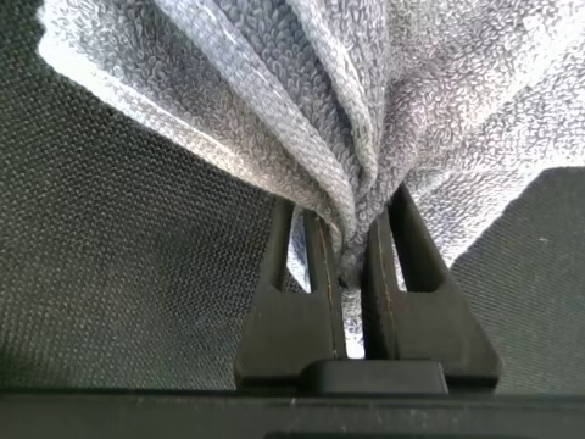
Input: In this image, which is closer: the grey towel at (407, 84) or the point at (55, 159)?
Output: point at (55, 159)
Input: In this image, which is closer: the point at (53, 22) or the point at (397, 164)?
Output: point at (53, 22)
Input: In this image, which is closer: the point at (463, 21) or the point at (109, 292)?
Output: point at (109, 292)
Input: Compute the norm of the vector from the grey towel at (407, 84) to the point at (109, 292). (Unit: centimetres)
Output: 10.2
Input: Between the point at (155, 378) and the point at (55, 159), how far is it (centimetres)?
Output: 6.2
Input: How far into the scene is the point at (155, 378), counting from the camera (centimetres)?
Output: 10.6
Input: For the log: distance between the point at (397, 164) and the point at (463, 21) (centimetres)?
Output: 5.0
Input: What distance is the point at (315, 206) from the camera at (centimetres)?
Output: 10.8
